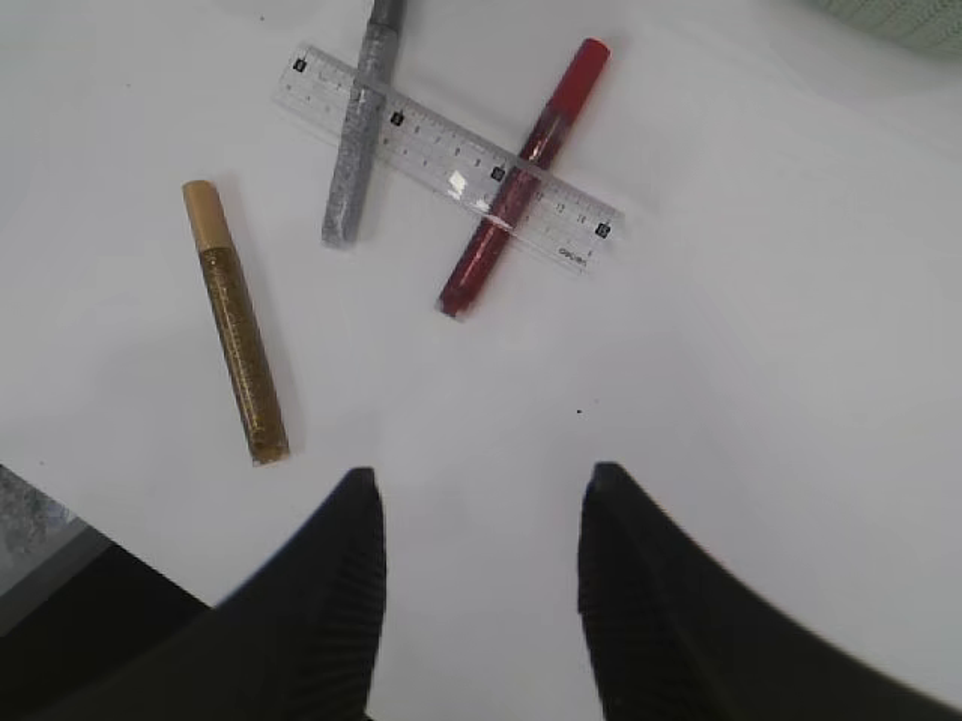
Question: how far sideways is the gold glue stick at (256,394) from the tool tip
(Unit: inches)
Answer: 3.7 to the left

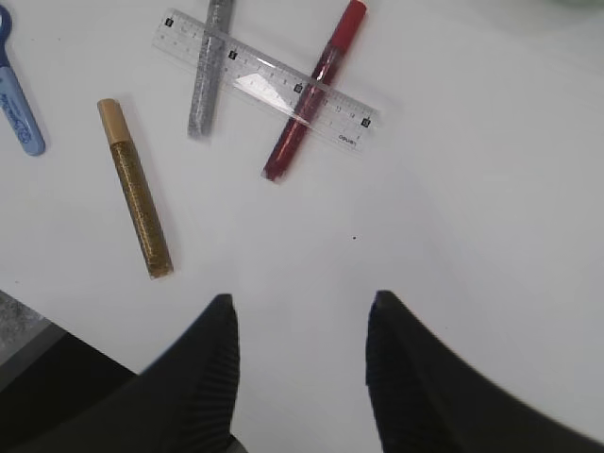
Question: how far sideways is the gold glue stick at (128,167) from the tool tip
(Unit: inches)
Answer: 4.5 to the left

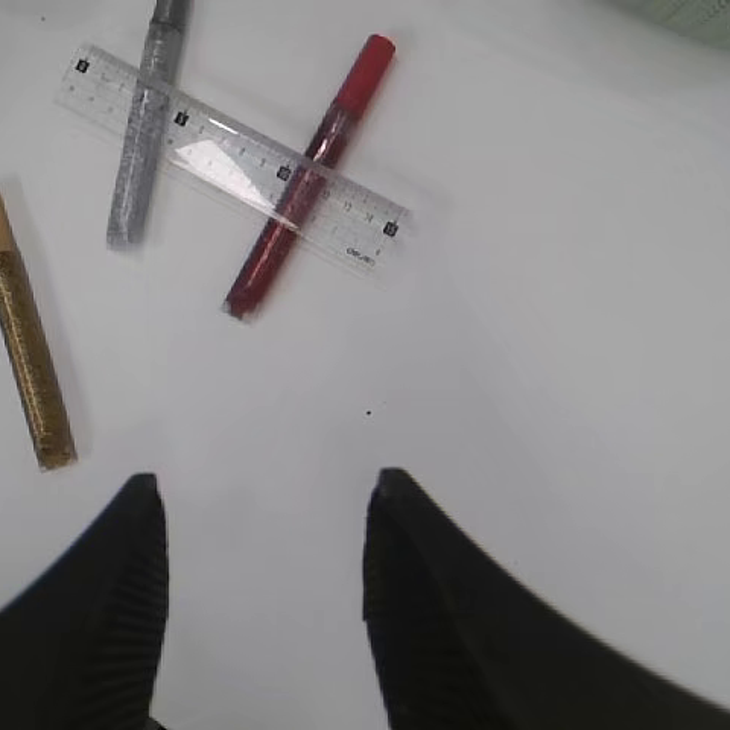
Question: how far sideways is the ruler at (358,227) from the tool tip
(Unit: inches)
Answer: 1.7 to the right

